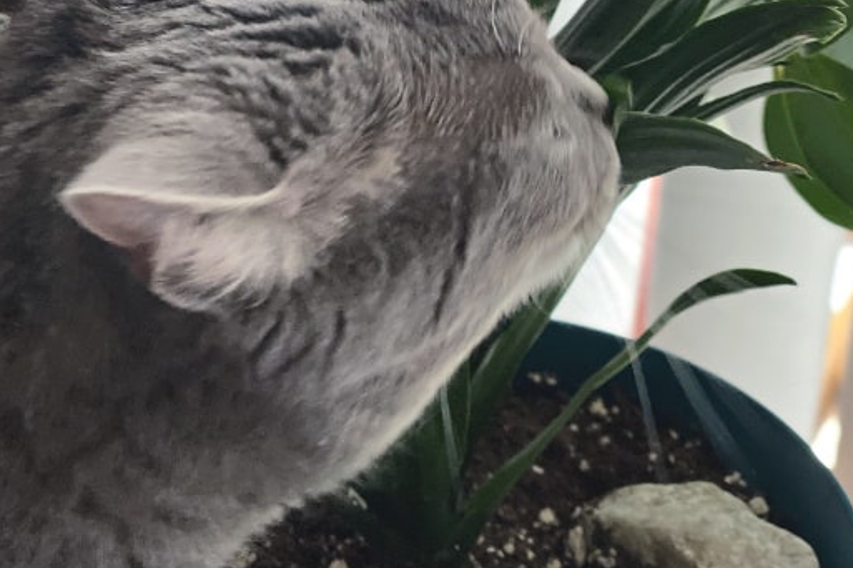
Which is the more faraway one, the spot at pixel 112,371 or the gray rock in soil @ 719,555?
the gray rock in soil @ 719,555
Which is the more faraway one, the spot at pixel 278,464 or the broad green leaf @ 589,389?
the broad green leaf @ 589,389
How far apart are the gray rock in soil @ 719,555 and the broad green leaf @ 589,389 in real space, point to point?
6.3 centimeters
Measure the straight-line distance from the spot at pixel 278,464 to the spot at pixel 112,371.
5.0 centimeters
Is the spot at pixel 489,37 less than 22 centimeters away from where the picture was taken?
no
